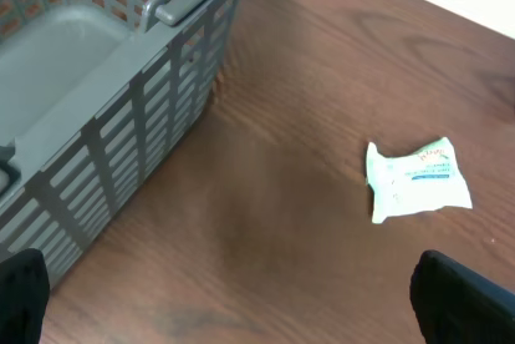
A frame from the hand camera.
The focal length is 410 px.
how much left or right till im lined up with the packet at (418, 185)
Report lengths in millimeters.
205 mm to the right

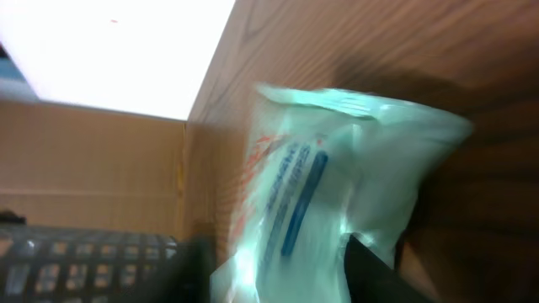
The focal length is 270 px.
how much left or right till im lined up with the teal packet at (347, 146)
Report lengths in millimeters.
28 mm to the right

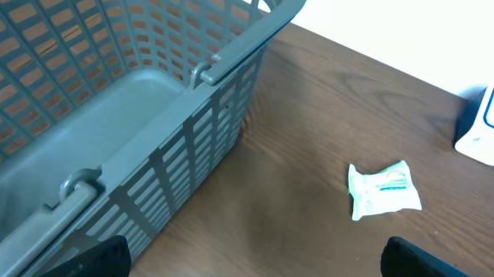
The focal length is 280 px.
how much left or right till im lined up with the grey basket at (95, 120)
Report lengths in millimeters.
255 mm to the left

